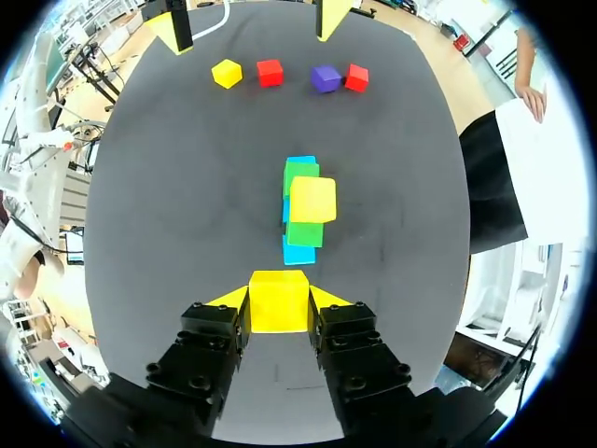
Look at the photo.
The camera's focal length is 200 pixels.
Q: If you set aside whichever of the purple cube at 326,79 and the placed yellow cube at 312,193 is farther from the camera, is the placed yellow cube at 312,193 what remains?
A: Yes.
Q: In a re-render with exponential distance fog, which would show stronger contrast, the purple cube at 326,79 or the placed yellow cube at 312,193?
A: The placed yellow cube.
